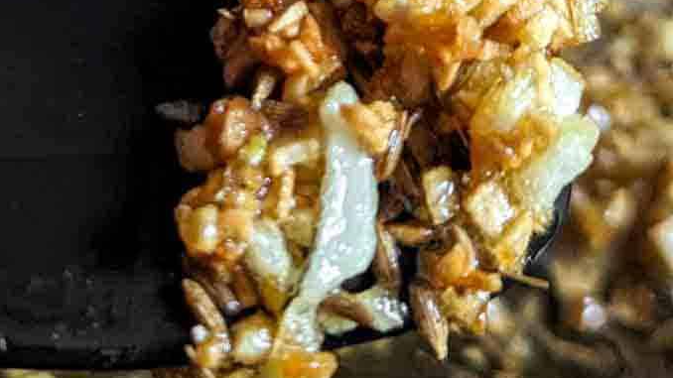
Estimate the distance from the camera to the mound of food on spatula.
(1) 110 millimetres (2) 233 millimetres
2
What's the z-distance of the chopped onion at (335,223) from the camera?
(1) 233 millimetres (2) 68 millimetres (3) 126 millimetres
1
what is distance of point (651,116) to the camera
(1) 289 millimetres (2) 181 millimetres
1
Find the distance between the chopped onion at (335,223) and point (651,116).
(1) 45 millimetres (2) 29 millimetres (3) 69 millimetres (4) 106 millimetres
3
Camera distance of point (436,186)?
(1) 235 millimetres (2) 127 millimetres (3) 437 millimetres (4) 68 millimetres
1
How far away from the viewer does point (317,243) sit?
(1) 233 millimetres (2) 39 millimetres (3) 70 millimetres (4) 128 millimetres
1
